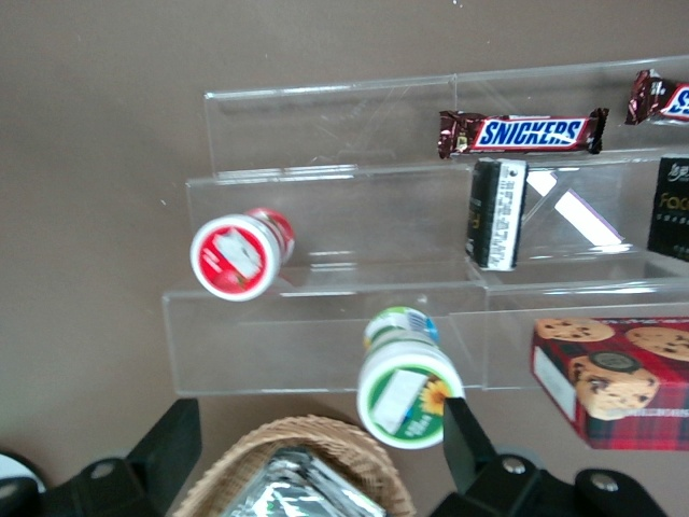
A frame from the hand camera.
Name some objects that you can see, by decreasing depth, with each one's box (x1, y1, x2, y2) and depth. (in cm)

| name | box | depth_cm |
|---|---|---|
| wicker basket | [173, 416, 416, 517] | 45.6 |
| clear acrylic shelf | [163, 56, 689, 395] | 42.5 |
| silver foil package | [222, 447, 389, 517] | 39.6 |
| Snickers bar | [438, 108, 608, 158] | 36.7 |
| Snickers bar | [625, 69, 689, 125] | 34.7 |
| black small box | [466, 158, 528, 270] | 27.6 |
| white red plastic bottle | [191, 208, 295, 302] | 26.6 |
| white green plastic bottle | [357, 307, 464, 449] | 21.1 |
| red cookie box | [531, 317, 689, 450] | 20.5 |

